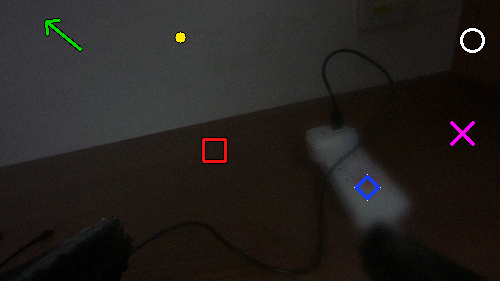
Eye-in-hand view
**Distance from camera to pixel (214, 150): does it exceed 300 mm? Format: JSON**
{"answer": true}

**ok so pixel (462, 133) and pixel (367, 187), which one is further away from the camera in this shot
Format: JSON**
{"answer": "pixel (462, 133)"}

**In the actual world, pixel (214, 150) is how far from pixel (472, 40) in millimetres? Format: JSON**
{"answer_mm": 613}

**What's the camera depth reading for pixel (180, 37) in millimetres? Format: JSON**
{"answer_mm": 533}

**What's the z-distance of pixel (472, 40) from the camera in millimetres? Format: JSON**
{"answer_mm": 555}

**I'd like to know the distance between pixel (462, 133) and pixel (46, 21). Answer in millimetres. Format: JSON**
{"answer_mm": 776}

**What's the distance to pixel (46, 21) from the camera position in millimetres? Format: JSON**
{"answer_mm": 493}

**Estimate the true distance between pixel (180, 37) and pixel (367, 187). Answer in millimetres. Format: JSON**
{"answer_mm": 458}

